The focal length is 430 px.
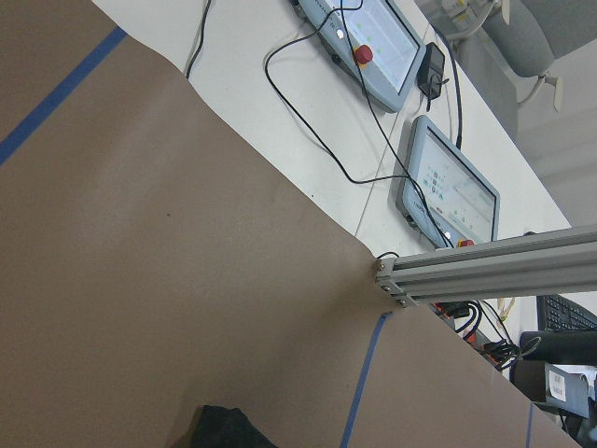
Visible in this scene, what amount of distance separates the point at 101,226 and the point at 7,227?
0.061m

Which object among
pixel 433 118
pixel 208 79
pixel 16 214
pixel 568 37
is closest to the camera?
pixel 16 214

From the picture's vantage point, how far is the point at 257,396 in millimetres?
392

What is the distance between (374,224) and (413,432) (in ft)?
1.045

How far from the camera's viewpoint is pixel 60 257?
1.024ft

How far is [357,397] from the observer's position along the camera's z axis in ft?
1.547

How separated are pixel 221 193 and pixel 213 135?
0.057m

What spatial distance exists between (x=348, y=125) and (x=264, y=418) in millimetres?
491

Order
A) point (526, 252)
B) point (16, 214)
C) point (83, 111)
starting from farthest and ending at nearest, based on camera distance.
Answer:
point (526, 252), point (83, 111), point (16, 214)

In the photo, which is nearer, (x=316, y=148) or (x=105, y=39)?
(x=105, y=39)

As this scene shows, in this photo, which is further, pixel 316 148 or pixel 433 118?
pixel 433 118

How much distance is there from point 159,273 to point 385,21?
0.678m

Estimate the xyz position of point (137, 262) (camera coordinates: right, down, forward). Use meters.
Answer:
(-0.129, 0.029, 0.348)

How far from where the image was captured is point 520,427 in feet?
2.263

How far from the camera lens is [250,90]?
600 millimetres

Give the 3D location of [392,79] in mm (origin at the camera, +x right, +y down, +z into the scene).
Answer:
(169, -266, 787)

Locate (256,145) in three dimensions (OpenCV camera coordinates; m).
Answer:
(-0.057, -0.110, 0.587)

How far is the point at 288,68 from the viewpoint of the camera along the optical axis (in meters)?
0.659

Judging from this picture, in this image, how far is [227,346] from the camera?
0.383 metres

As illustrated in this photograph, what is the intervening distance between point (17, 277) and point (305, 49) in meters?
0.548

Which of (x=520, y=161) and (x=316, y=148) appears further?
(x=520, y=161)

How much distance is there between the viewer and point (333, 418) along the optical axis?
44.3cm

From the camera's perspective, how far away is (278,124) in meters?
0.622
